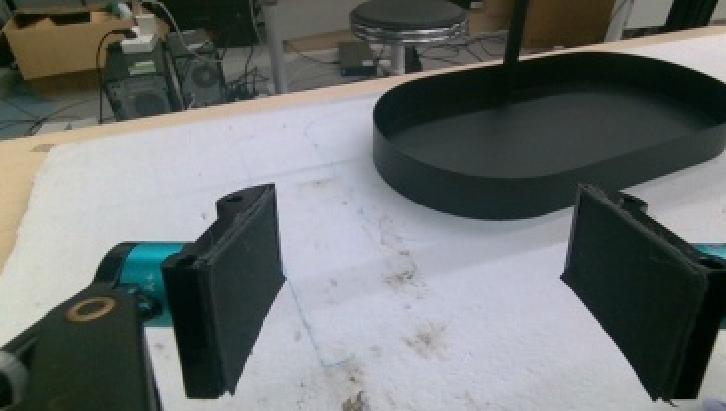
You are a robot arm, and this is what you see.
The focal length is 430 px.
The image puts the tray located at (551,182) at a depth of 24 centimeters.
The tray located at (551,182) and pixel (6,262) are 30 centimeters apart.
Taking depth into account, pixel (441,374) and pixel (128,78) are 136 centimeters apart.
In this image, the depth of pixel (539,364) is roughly 18 centimeters.
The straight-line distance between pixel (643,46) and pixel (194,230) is 55 centimeters.
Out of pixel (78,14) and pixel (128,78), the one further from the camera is pixel (78,14).
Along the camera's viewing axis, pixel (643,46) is 51 centimeters out.
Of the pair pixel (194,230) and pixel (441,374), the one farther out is pixel (194,230).
